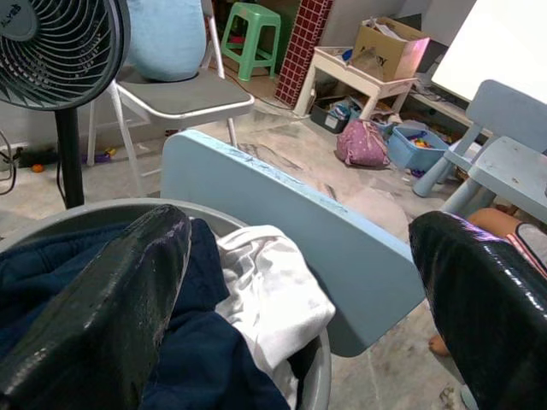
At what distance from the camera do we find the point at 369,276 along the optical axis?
1.365 feet

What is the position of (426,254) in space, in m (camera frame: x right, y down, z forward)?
(0.042, 0.015, 0.094)

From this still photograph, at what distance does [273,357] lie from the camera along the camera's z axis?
295 millimetres

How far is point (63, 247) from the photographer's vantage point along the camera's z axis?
0.321 metres

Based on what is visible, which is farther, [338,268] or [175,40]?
[175,40]

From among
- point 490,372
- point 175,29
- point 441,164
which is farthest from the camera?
point 441,164

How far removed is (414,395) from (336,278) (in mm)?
790

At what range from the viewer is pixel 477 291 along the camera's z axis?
73mm

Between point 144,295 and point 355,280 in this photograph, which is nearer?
point 144,295

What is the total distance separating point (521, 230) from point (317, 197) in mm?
896

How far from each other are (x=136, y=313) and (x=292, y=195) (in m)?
0.364

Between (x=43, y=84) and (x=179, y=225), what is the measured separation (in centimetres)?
58.8

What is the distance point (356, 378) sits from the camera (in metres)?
0.983

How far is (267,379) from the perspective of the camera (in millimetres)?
264

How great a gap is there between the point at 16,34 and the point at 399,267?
1.997 ft

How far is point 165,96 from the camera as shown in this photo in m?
1.043

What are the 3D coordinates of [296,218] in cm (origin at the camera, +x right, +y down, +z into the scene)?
(2.9, 2.2, 43.5)

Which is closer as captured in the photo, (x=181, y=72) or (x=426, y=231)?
(x=426, y=231)

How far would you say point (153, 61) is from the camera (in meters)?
1.070

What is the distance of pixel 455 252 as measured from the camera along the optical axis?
0.262 ft

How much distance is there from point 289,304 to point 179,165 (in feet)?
0.877

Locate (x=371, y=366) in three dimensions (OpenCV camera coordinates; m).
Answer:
(0.293, 0.497, 1.021)

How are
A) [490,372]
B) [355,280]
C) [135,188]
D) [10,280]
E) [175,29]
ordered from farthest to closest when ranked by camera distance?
[135,188] → [175,29] → [355,280] → [10,280] → [490,372]
